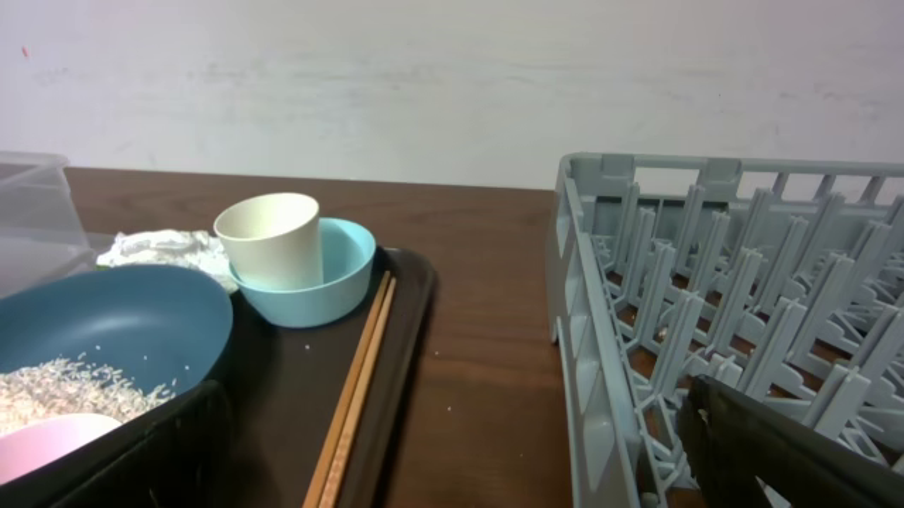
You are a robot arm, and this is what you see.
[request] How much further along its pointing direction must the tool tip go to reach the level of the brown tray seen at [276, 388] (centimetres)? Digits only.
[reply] 17.4
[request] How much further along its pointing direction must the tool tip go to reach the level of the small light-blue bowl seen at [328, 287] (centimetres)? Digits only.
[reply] 23.4
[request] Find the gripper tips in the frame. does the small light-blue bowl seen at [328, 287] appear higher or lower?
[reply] higher
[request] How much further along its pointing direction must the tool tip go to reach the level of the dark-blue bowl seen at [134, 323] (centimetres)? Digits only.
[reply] 22.1
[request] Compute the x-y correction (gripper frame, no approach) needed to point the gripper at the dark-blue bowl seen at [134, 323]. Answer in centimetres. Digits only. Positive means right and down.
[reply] -24.2, 12.4
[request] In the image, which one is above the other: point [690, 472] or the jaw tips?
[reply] the jaw tips
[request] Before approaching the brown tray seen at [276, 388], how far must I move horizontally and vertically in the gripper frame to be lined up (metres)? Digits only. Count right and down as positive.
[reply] -0.119, 0.145
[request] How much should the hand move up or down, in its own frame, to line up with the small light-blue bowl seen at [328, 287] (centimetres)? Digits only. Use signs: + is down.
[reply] 9.8
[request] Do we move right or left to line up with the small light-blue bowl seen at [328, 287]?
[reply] left
